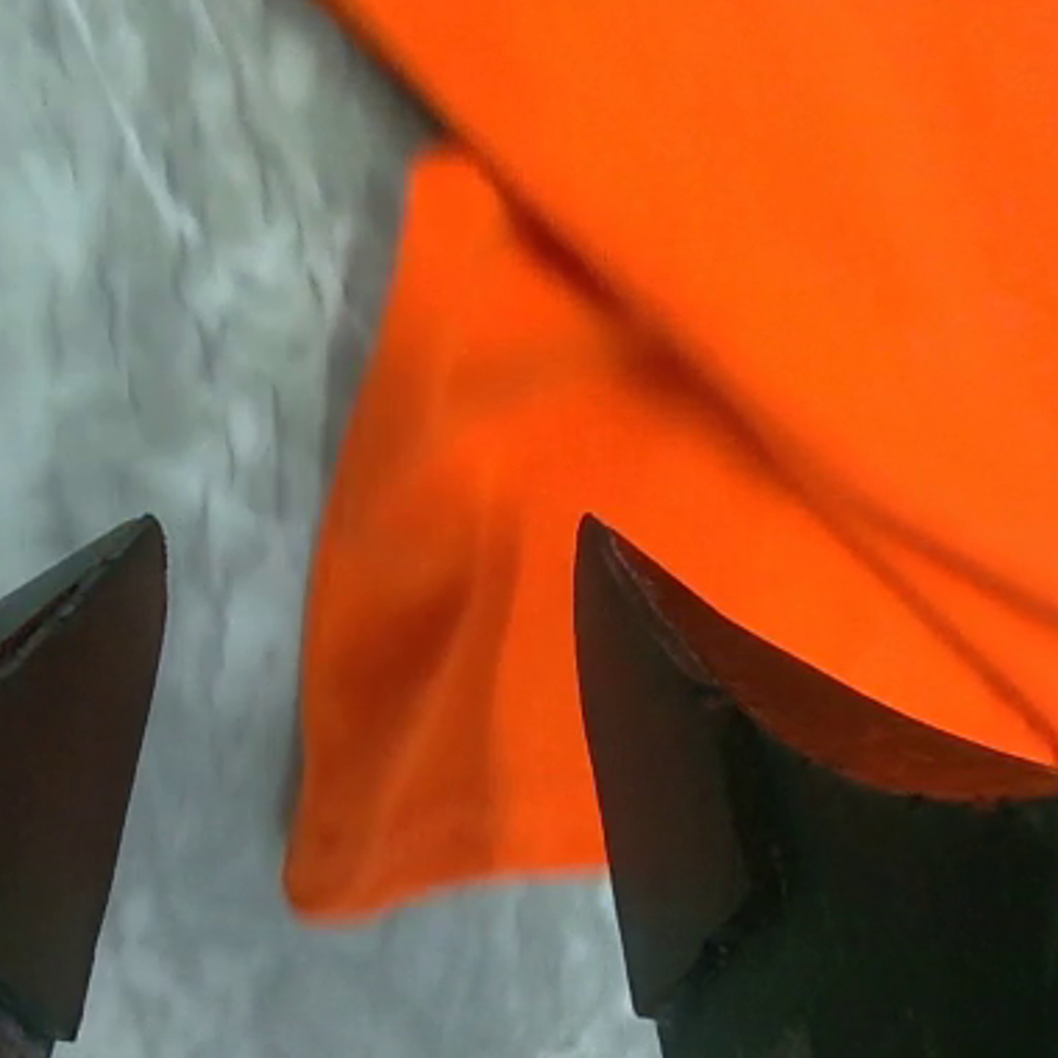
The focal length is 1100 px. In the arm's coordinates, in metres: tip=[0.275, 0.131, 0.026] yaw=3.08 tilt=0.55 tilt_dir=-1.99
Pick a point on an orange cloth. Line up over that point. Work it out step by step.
Orange cloth: pixel (836, 263)
Spot straight below the gripper: (348, 502)
Offset right in the picture ≈ 0.074 m
Offset up in the picture ≈ 0.033 m
Picture right, in the arm's axes = (cos(yaw), sin(yaw)) = (cos(3.08), sin(3.08)) = (-0.998, 0.062)
Picture up, in the arm's axes = (-sin(yaw), cos(yaw)) = (-0.062, -0.998)
Move = offset right · picture right + offset up · picture up = 0.074 · (-0.998, 0.062) + 0.033 · (-0.062, -0.998) = (-0.076, -0.028) m
Target = tip + move = (0.275, 0.131) + (-0.076, -0.028) = (0.199, 0.103) m
Length of the move = √((-0.076)² + (-0.028)²) = 0.081 m
Already lined up (within 0.02 m)? 0.081 ≥ 0.02, so no
